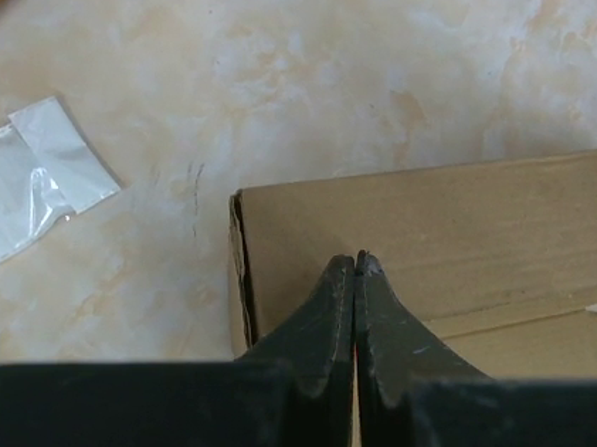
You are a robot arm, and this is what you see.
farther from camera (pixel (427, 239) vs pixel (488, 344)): pixel (488, 344)
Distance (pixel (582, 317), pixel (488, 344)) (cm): 5.6
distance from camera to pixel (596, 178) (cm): 18.3
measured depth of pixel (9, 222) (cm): 23.9
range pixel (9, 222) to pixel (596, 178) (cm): 22.9
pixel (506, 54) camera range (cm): 29.3
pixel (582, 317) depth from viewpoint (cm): 27.3
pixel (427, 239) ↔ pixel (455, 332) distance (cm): 10.9
